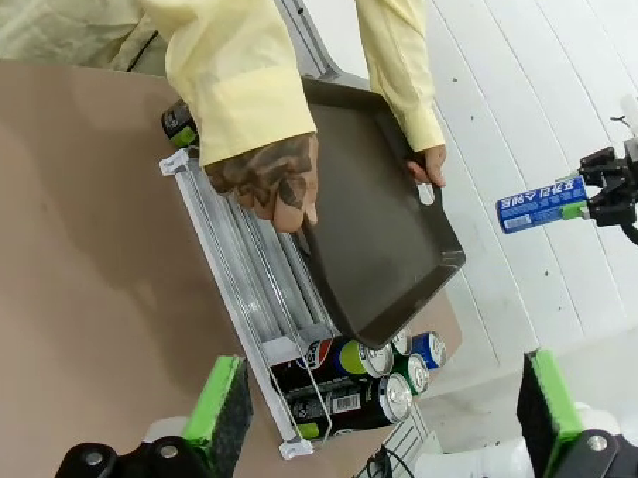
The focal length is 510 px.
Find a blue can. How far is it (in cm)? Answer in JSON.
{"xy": [539, 203], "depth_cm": 65.3}
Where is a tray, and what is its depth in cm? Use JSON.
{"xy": [381, 233], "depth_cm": 63.6}
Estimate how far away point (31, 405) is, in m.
0.35
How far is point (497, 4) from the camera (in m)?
1.92
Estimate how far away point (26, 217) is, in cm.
41.3
